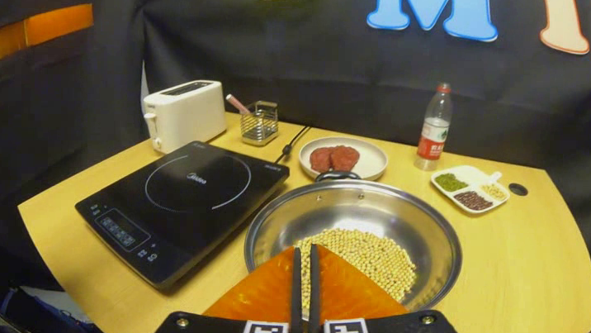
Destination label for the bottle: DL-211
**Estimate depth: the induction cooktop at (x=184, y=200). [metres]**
about 0.412 m

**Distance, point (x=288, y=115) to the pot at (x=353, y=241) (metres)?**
about 0.549 m

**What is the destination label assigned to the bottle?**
DL-211

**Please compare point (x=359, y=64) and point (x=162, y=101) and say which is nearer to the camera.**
point (x=162, y=101)

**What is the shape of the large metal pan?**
The large metal pan is round.

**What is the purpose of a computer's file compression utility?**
It reduces the size of files so that they occupy less storage space and can be transferred more quickly.

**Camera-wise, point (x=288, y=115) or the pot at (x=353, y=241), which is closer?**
the pot at (x=353, y=241)

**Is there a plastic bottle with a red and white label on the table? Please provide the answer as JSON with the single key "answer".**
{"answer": "yes"}

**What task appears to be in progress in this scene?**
A cooking or food-preparation task appears to be in progress.

